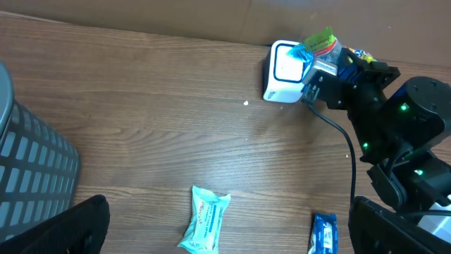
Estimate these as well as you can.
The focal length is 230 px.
end effector centering move for the packet at (199, 242) (meters; positive means left and up) = +0.048, -0.300
the packet at (199, 242) forward separation from the fingertips along the approach axis (meters) = 0.212
